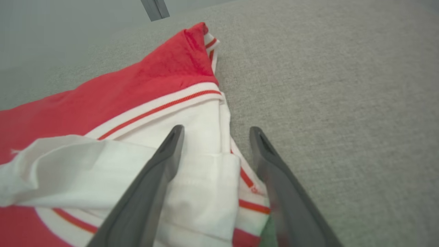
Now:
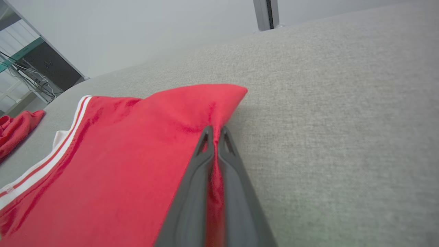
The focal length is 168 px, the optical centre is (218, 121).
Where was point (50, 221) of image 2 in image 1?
out of view
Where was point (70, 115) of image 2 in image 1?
out of view
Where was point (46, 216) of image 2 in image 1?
out of view
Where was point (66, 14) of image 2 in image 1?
out of view
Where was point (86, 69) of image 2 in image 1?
out of view
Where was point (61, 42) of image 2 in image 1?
out of view
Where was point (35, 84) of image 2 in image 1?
out of view
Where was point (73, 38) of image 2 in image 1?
out of view
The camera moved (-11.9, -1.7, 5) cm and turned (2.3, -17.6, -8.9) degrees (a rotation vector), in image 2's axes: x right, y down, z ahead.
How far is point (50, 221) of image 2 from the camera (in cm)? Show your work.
In image 1: out of view, so can't triangulate
Depth by eye ≈ 12.6 cm
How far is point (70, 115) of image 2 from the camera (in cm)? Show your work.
In image 1: out of view, so can't triangulate
Depth by eye ≈ 30.8 cm
